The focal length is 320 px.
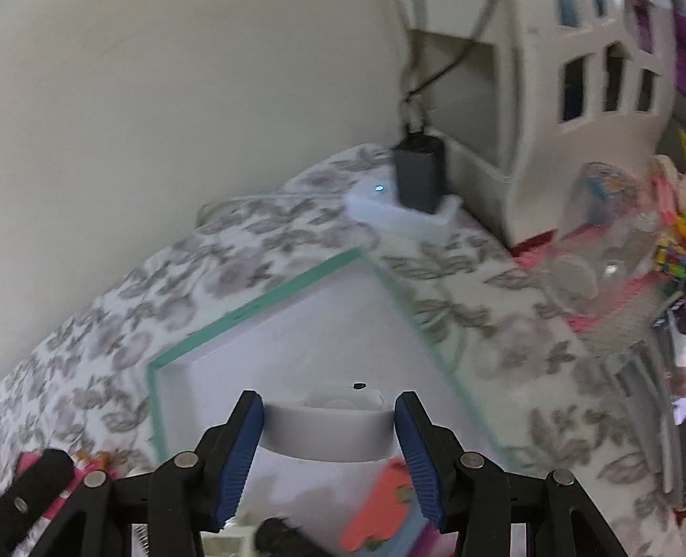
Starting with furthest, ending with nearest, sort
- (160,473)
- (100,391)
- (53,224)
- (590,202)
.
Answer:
(53,224), (100,391), (590,202), (160,473)

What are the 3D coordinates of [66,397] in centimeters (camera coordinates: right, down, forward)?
(-38.1, 15.2, 30.2)

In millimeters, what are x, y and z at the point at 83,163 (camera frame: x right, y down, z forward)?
(-349, -172, 317)

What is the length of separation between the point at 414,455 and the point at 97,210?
495mm

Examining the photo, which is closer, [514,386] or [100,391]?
[514,386]

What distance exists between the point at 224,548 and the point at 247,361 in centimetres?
16.4

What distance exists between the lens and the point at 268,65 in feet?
1.17

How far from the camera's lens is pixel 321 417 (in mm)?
104

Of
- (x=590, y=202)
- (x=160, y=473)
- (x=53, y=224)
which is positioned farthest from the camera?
(x=53, y=224)

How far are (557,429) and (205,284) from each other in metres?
0.38

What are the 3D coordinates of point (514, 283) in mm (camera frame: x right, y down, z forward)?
(155, 1, 264)

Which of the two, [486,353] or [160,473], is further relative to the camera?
[486,353]

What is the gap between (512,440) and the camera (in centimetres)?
18.5

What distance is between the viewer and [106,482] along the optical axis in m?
0.05

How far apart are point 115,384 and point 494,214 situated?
0.52 m

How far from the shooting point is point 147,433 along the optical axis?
0.820 ft

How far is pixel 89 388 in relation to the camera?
300mm

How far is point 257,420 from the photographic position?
106mm

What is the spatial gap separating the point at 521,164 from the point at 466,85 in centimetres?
35.1

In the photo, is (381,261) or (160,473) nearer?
(160,473)

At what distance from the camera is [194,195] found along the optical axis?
42.9 cm

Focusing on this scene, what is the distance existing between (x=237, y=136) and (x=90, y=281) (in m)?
0.34

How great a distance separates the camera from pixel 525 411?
0.641ft
